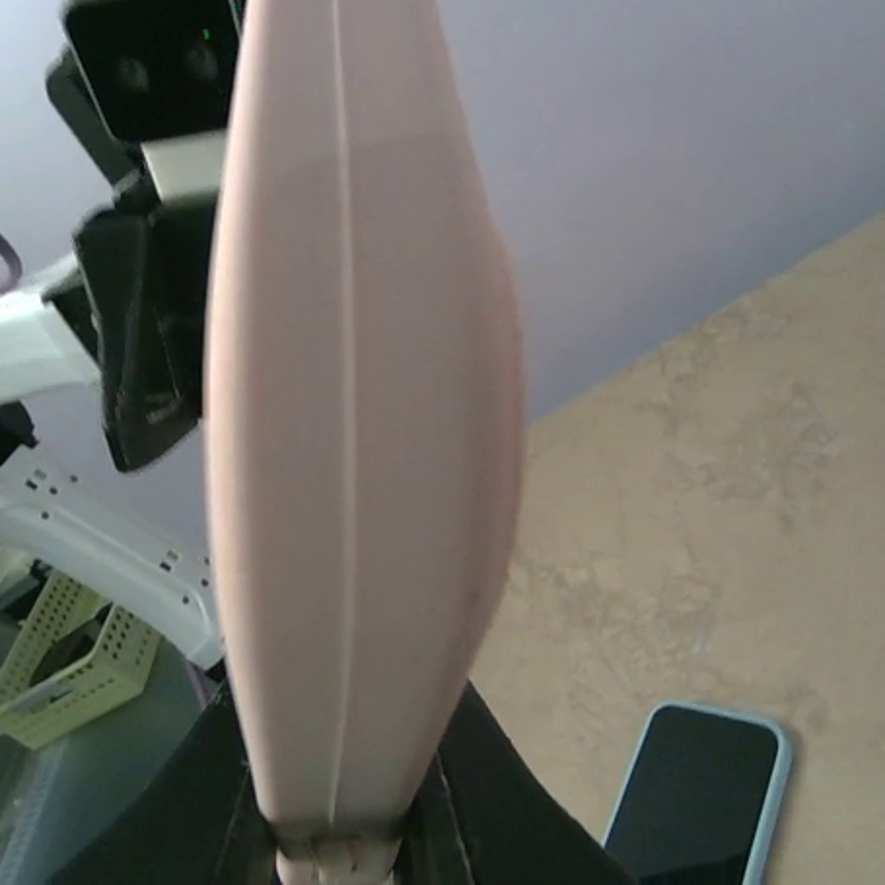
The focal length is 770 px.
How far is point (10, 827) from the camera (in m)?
0.830
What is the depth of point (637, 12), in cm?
63.1
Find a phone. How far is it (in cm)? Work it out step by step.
Position in the image: (707, 773)
Edges: (627, 781), (774, 819)
Size in the image = sqrt((774 - 627)^2 + (819 - 781)^2) = 152 px
Real size: about 7.3 cm
Distance = focal length * real size / size in the image = 770 * 7.3 / 152 = 37.0 cm
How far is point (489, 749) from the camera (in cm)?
6.5
